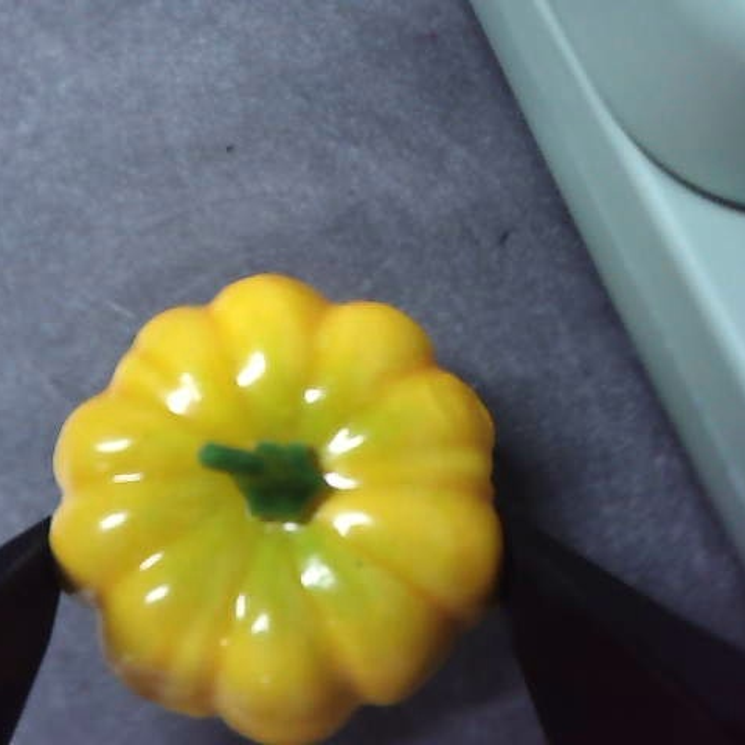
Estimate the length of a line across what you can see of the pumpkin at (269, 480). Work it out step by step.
Actual size: about 6.8 cm
Opposite edges: (183, 308), (381, 704)
Size in the image = sqrt((381 - 183)^2 + (704 - 308)^2) = 443 px
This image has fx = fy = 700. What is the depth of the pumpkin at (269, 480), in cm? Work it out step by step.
Distance from the camera = focal length * actual size / size in the image = 700 * 6.8 / 443 = 10.7 cm
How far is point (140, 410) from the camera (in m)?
0.109
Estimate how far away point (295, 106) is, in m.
0.199
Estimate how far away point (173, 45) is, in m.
0.213
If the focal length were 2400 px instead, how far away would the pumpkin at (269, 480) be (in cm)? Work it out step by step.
Distance from the camera = focal length * actual size / size in the image = 2400 * 6.8 / 443 = 36.8 cm
